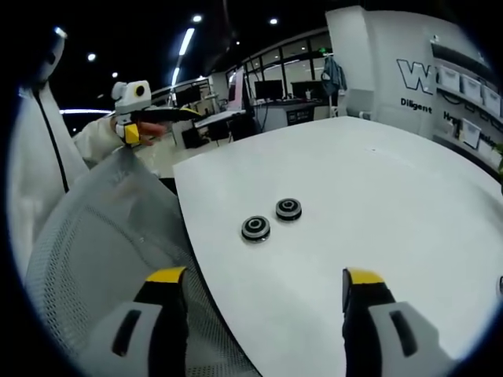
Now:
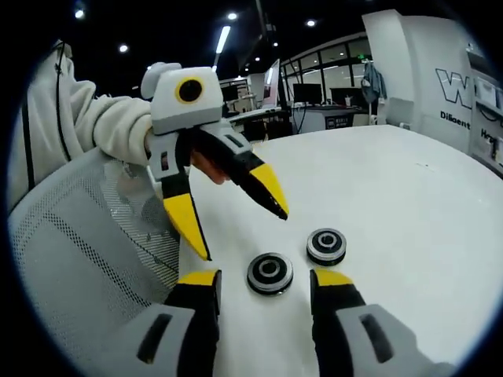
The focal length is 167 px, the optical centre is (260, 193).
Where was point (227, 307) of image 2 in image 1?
[232, 255]
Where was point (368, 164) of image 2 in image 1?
[320, 153]
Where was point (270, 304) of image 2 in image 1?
[259, 247]
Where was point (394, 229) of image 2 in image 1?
[338, 196]
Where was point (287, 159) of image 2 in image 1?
[254, 155]
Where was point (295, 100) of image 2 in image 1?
[257, 97]
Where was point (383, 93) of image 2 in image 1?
[343, 84]
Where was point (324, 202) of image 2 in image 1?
[285, 183]
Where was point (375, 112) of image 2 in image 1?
[335, 103]
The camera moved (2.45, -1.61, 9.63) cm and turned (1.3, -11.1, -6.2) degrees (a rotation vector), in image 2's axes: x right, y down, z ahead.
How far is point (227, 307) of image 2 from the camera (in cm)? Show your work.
Match in image 1: (232, 255)
Lens distortion: too large to triangulate
Depth ≈ 12.6 cm
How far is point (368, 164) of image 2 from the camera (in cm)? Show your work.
Match in image 1: (320, 153)
Lens distortion: too large to triangulate
Depth ≈ 33.0 cm
